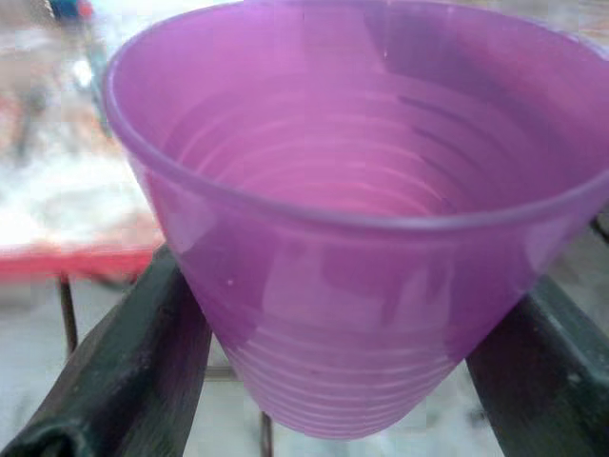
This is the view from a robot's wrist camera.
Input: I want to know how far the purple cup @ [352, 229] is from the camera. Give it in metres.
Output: 0.043 m
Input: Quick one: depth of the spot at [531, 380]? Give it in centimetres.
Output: 6.2 cm
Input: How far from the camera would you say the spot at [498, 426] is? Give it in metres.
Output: 0.071 m
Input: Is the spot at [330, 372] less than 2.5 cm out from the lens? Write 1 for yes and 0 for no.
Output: 0
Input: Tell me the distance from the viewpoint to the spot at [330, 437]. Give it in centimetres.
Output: 9.2 cm
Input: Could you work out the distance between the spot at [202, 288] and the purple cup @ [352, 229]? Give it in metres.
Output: 0.029 m
